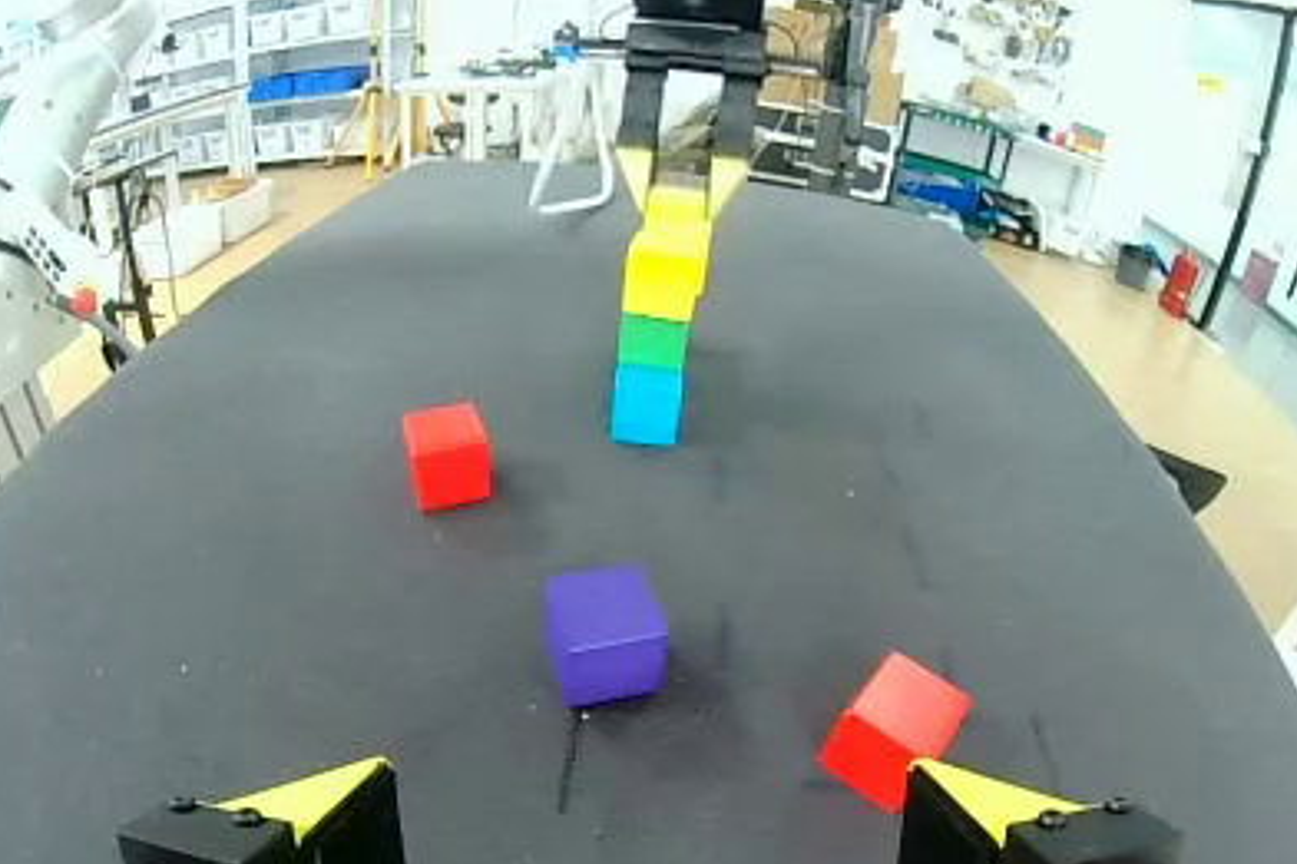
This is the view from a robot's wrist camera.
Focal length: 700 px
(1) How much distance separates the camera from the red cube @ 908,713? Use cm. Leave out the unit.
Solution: 18.3
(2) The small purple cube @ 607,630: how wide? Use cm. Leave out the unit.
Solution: 3.4
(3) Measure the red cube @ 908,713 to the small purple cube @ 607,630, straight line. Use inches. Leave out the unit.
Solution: 3.5
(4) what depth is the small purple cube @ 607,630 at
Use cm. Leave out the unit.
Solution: 19.7
